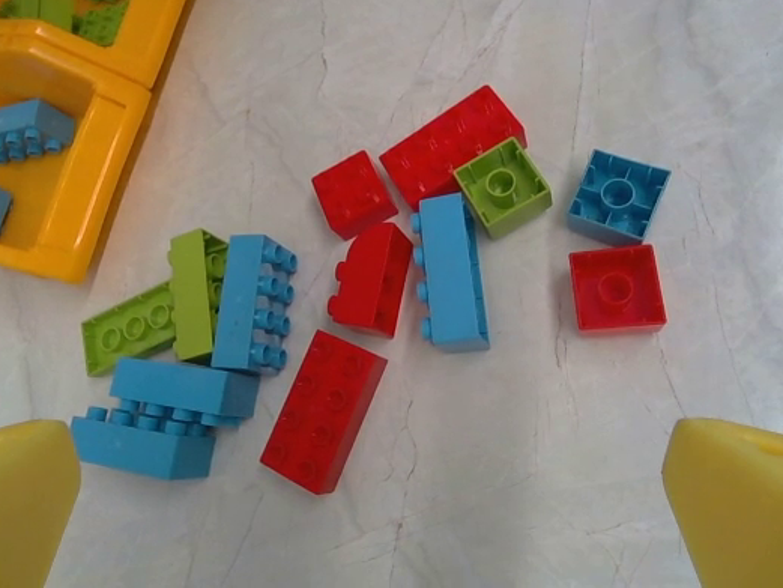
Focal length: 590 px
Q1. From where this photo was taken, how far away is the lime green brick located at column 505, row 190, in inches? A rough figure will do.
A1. 11 inches

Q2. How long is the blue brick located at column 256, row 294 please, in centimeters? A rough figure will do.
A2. 6 centimeters

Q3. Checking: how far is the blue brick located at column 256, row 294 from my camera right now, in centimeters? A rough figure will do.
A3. 27 centimeters

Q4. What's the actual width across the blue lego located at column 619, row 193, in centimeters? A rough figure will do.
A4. 3 centimeters

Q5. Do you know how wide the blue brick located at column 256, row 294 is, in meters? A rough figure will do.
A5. 0.03 meters

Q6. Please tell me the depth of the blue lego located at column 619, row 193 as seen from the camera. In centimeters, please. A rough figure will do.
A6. 25 centimeters

